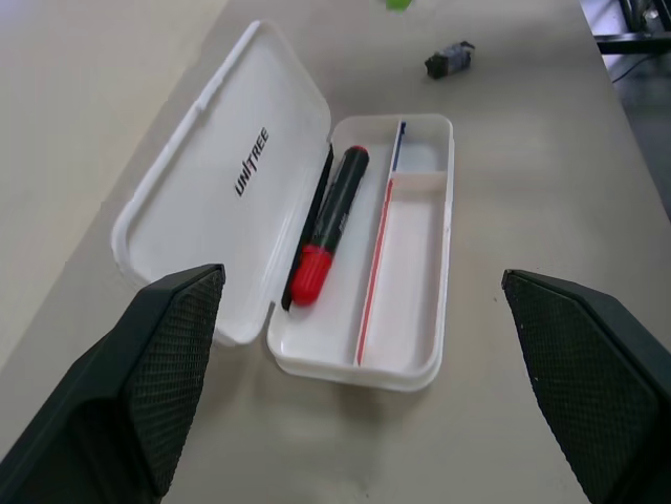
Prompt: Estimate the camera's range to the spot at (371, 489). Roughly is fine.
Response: 181 mm.

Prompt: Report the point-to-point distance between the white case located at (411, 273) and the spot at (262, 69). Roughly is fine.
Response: 155 mm.

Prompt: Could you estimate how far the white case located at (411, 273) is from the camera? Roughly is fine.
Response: 236 mm.

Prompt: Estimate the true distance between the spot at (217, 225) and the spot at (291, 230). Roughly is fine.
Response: 56 mm.

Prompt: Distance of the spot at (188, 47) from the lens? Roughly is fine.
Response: 481 mm.

